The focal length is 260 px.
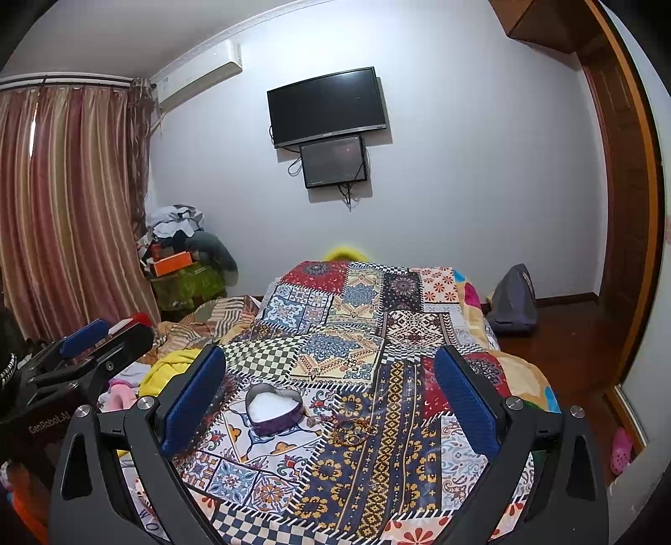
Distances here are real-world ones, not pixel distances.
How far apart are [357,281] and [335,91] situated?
1.194m

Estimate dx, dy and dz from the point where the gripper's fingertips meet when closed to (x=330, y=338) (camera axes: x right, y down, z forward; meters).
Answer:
(0.006, 0.107, 0.462)

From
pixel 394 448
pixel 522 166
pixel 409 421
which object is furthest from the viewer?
pixel 522 166

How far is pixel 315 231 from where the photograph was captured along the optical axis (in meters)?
1.692

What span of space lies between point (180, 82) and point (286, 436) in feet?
7.802

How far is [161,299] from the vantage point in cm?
167.6

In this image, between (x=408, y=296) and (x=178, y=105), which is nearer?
(x=408, y=296)

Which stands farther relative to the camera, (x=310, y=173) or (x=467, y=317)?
(x=310, y=173)

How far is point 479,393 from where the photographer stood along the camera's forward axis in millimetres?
75

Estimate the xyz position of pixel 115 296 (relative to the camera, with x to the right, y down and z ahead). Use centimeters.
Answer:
(-156.8, 14.1, 144.5)

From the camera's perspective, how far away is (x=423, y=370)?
42.4cm

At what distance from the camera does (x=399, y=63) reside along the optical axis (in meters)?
1.159

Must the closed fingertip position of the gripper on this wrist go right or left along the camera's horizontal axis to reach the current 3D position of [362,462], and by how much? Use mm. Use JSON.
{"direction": "right", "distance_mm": 48}

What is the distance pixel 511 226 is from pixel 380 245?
0.896m

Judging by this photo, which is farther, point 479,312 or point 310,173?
point 310,173

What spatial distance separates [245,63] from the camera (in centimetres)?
137.2

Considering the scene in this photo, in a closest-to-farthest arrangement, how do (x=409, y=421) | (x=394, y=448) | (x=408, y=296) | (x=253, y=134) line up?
(x=394, y=448)
(x=409, y=421)
(x=408, y=296)
(x=253, y=134)

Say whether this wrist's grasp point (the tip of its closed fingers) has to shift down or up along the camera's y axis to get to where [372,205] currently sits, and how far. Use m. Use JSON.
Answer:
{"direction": "up", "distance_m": 0.477}

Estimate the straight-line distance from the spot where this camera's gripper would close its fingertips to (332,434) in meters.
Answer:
0.299

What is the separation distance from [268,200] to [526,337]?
6.261 feet

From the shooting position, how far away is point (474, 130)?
1.196 meters

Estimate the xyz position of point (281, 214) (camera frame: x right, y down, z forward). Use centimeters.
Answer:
(-31.2, -42.6, 170.9)

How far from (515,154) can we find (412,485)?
5.745 feet

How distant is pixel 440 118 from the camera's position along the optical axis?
1234 millimetres

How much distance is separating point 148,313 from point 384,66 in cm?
240.1

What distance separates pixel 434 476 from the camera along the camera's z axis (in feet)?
0.706

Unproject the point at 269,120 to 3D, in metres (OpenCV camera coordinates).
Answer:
(-0.391, -1.061, 1.502)
